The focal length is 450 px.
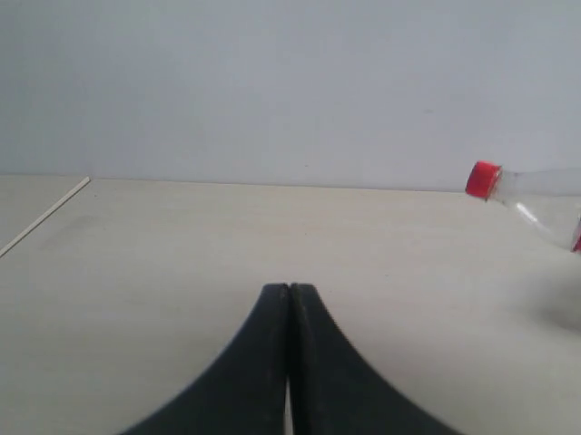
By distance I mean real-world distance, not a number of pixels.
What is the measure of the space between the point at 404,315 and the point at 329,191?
0.898ft

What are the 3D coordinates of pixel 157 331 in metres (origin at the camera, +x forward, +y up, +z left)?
(0.406, -0.121, 0.119)

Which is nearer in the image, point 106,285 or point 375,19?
point 106,285

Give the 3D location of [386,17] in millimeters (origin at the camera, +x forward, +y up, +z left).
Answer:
(538, 215, -116)

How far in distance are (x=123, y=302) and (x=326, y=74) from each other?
366 mm

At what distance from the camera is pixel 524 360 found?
369 mm

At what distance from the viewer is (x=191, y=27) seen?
570 mm

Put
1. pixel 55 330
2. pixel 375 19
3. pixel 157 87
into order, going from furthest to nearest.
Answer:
pixel 157 87, pixel 375 19, pixel 55 330

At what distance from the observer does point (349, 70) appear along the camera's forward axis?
0.576 meters

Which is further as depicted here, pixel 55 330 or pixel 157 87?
pixel 157 87

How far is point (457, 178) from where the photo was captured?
2.102ft

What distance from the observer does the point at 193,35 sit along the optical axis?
1.885 feet

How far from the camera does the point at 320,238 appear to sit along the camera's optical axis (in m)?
0.542

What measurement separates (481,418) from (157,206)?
1.534ft

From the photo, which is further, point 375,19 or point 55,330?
point 375,19

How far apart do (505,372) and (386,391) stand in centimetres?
34.4

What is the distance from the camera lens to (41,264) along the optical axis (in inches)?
19.87

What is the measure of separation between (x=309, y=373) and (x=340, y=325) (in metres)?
0.346

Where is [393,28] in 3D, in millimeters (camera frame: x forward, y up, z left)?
(544, 205, -126)

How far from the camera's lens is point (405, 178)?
651 millimetres

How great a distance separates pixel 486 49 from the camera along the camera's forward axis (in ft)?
1.787

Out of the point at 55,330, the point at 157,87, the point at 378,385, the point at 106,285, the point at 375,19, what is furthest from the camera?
the point at 157,87

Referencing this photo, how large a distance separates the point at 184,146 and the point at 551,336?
50.9 cm
